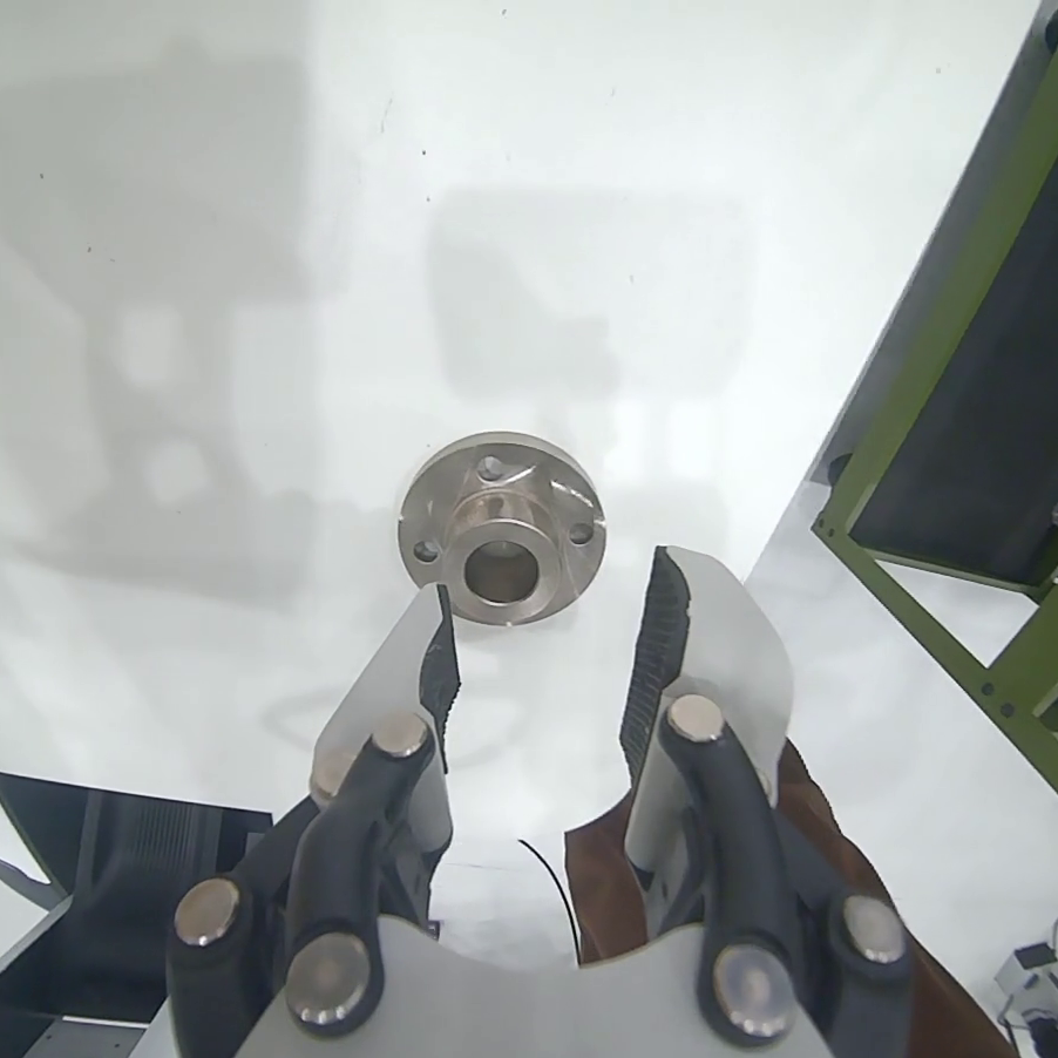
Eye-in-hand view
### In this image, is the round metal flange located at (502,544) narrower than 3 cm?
Nope

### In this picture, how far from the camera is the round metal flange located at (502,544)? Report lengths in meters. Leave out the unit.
0.145

